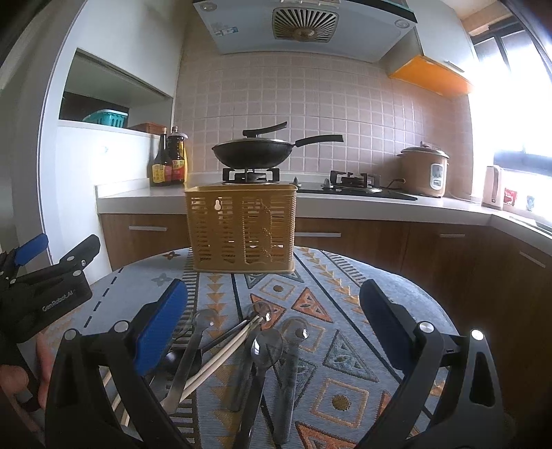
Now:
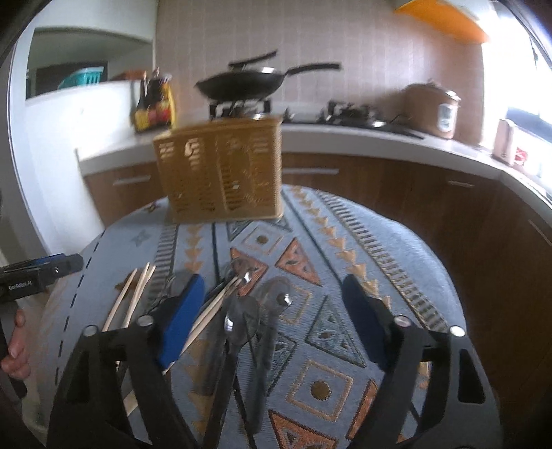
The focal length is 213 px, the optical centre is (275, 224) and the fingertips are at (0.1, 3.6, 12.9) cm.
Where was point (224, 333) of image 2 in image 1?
[250, 360]
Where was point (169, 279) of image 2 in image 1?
[194, 315]
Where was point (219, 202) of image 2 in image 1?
[240, 255]
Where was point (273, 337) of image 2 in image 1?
[295, 362]
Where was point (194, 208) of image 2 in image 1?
[216, 259]
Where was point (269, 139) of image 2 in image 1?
[286, 203]
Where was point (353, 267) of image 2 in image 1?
[358, 308]
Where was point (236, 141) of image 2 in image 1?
[259, 202]
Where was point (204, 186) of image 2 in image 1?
[228, 239]
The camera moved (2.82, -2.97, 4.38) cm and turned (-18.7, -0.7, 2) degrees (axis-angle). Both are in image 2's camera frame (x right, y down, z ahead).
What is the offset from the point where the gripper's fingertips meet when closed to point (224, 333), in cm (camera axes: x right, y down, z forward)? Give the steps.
Match in image 1: (250, 360)
Lens distortion: too large to triangulate
Depth ≈ 17.9 cm
Right of the camera ≈ -4.8 cm
Down from the camera ≈ 10.4 cm
From the fingertips = (right, down, depth) − fingertips = (-4.8, 10.4, 17.9) − (0.1, 3.6, 12.9) = (-4.9, 6.8, 5.0) cm
Would closing now pinch that exact spot? no
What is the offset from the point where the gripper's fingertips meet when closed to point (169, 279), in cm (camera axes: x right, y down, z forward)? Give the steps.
Match in image 1: (194, 315)
Lens distortion: too large to triangulate
Depth ≈ 23.4 cm
Right of the camera ≈ -13.1 cm
Down from the camera ≈ 6.8 cm
From the fingertips = (right, down, depth) − fingertips = (-13.1, 6.8, 23.4) − (0.1, 3.6, 12.9) = (-13.2, 3.2, 10.5) cm
Would closing now pinch that exact spot? no
